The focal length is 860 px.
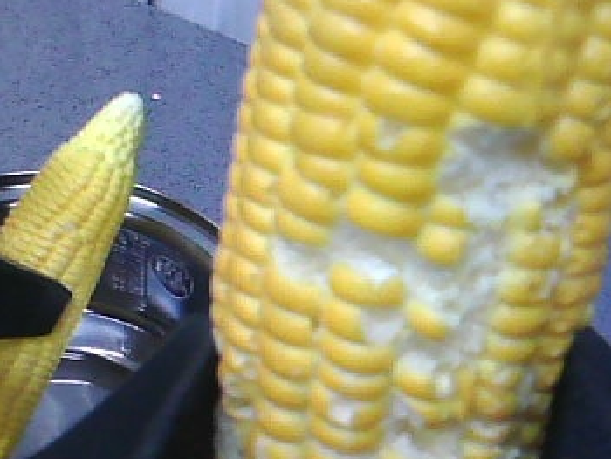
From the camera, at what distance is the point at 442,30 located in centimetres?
7.8

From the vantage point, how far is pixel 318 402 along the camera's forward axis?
9.4 cm

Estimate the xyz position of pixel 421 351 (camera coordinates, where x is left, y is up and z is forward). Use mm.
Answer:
(-12, -13, 90)

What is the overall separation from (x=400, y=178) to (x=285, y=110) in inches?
0.56

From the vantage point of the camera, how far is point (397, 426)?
0.09 m

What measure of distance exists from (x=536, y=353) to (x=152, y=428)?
4.1 cm

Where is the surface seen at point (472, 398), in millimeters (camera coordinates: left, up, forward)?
(-18, -18, 92)

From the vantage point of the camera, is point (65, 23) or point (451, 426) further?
point (65, 23)

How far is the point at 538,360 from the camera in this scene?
9.5cm

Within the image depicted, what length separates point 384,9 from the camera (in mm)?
79

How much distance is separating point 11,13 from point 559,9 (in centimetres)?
68.4

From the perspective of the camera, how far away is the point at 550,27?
0.255 feet

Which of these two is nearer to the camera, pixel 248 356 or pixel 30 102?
pixel 248 356

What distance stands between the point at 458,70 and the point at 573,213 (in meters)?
0.02

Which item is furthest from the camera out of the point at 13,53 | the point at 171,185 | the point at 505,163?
the point at 13,53

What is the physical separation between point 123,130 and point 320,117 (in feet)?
1.02

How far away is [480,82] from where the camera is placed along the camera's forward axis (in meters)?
0.08

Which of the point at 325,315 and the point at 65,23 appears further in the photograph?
the point at 65,23

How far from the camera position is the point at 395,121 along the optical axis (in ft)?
0.27

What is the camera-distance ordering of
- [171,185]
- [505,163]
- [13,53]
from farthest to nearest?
1. [13,53]
2. [171,185]
3. [505,163]

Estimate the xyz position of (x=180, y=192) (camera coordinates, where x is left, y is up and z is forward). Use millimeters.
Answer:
(84, 26, 599)

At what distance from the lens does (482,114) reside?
0.265ft

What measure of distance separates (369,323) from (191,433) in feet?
0.08
